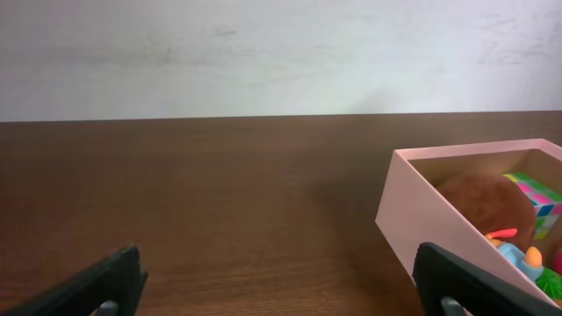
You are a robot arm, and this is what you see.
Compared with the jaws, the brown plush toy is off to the right.
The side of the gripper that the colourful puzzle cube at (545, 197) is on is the right.
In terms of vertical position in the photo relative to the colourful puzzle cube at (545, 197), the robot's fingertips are further down.
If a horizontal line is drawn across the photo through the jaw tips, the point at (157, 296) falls below it.
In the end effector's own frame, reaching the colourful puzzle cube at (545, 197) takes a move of 283 mm to the right, 99 mm down and 183 mm forward.
